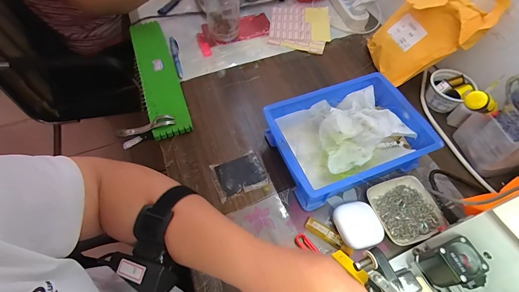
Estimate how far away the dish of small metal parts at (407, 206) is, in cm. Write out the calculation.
Edges: (389, 180), (423, 240)
Physical size ≈ 10.9 cm
Apparent size = √((423 − 389)² + (240 − 180)²) = 69 px
Focal length ≈ 280 px
Distance from the camera = focal length × physical size ÷ apparent size = 280 × 10.9 ÷ 69 = 44.2 cm
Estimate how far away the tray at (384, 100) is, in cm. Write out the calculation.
Edges: (295, 194), (437, 134)
Physical size ≈ 26.8 cm
Apparent size = √((437 − 295)² + (194 − 134)²) = 154 px
Distance from the camera = focal length × physical size ÷ apparent size = 280 × 26.8 ÷ 154 = 48.7 cm
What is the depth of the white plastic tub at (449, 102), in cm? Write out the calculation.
Edges: (426, 89), (477, 89)
Physical size ≈ 10.4 cm
Apparent size = 477 − 426 = 51 px
Distance from the camera = focal length × physical size ÷ apparent size = 280 × 10.4 ÷ 51 = 57.1 cm
